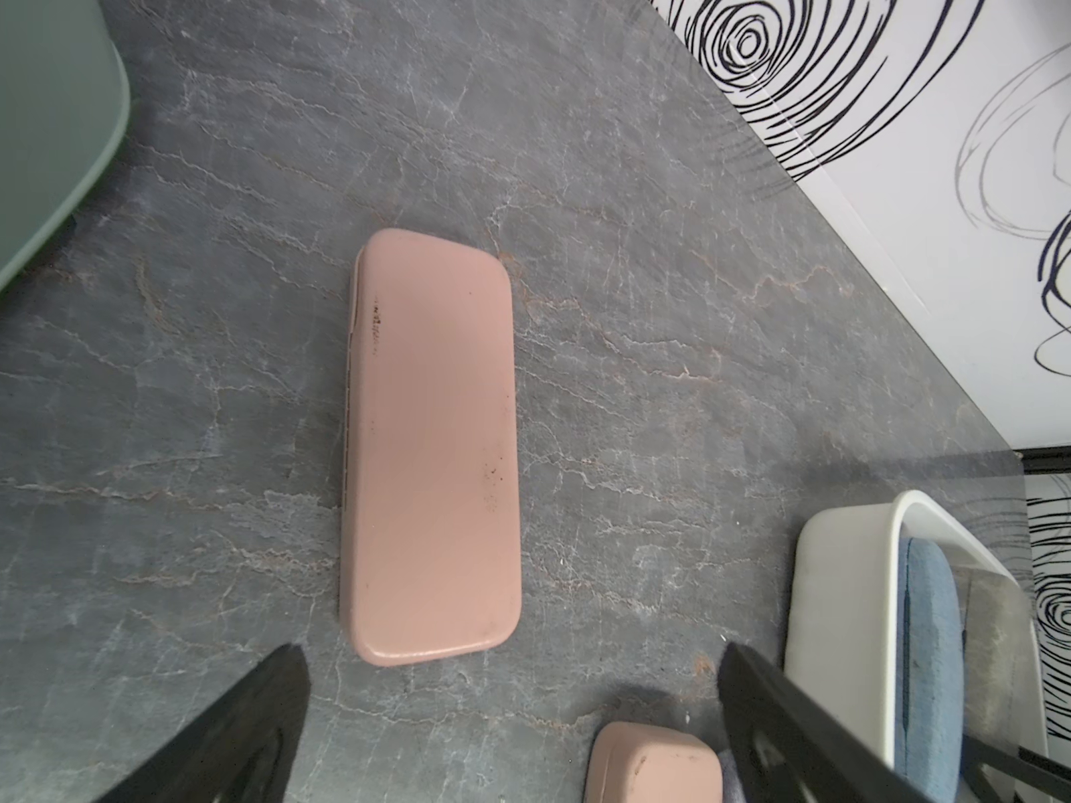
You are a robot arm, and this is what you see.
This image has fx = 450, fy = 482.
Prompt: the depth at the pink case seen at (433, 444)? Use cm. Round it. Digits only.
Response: 18

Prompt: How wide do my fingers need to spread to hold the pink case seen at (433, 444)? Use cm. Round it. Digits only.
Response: 7

